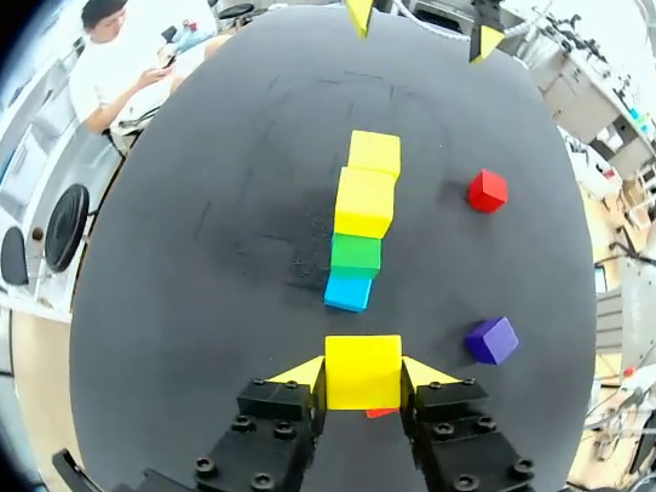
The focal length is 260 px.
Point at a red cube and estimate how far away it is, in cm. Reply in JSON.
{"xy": [487, 196], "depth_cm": 22.5}
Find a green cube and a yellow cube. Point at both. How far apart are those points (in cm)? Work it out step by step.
Green cube: pixel (355, 252), depth ≈ 15.5 cm
Yellow cube: pixel (366, 192), depth ≈ 13.5 cm
Gap in the image plane ≈ 3.3 cm
Depth gap = 15.5 - 13.5 = 2.0 cm
Straight-line distance = √(gap in the image plane² + depth gap²) = √(3.3² + 2.0²) = 3.9 cm
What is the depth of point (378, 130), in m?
0.262
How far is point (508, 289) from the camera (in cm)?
22.9
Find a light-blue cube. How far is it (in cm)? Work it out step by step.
Pixel: (346, 293)
Edge pixels: (325, 287), (368, 296)
Size in the image = √((368 - 325)² + (296 - 287)²) = 44 px
True size ≈ 3.0 cm
Distance from the camera = focal length · true size / size in the image = 260 · 3.0 / 44 = 17.7 cm
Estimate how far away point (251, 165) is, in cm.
23.0
